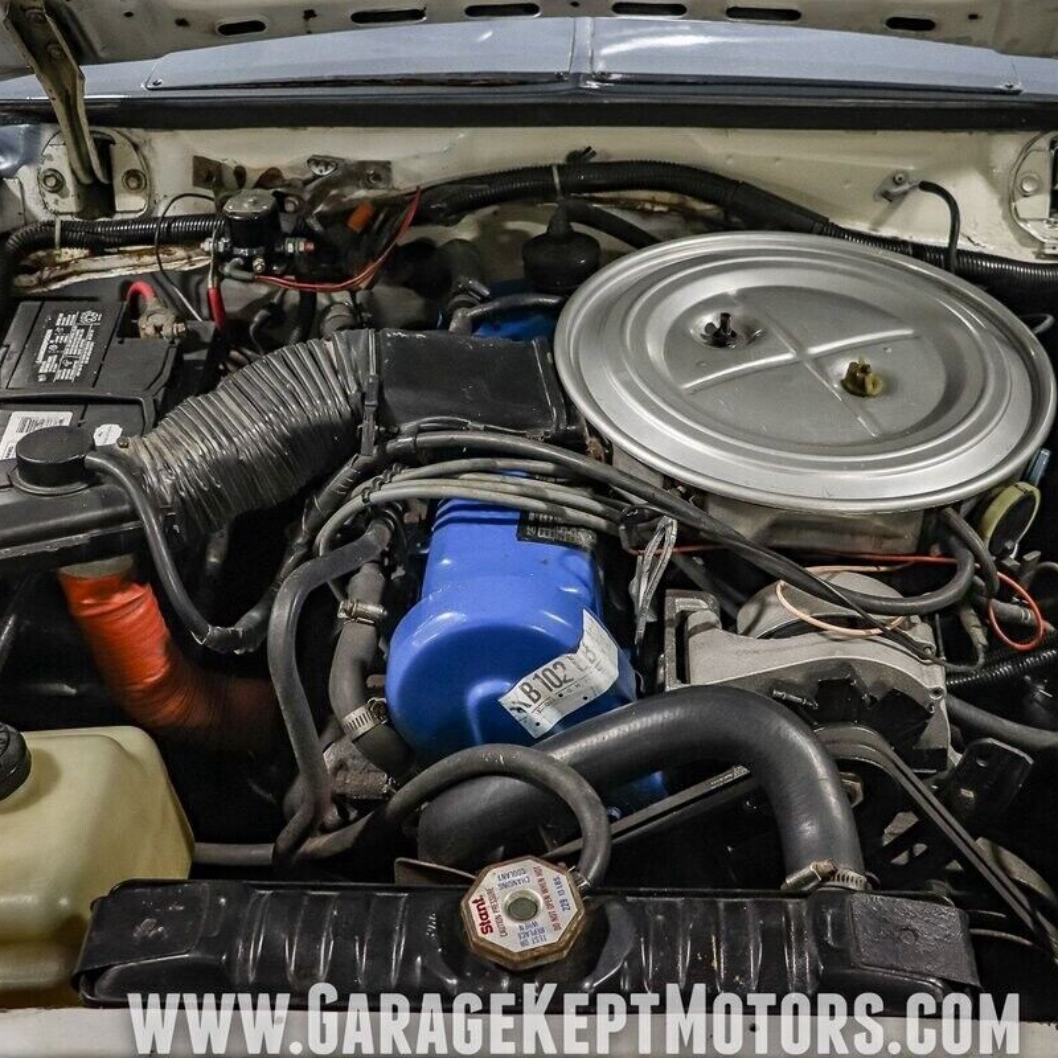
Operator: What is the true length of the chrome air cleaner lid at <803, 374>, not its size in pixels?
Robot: The longest side of the chrome air cleaner lid at <803, 374> is approximately 36 centimeters.
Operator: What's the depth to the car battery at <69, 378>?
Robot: The depth of the car battery at <69, 378> is 144 centimeters.
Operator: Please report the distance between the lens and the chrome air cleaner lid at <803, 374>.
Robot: In this image, the depth of the chrome air cleaner lid at <803, 374> is roughly 138 centimeters.
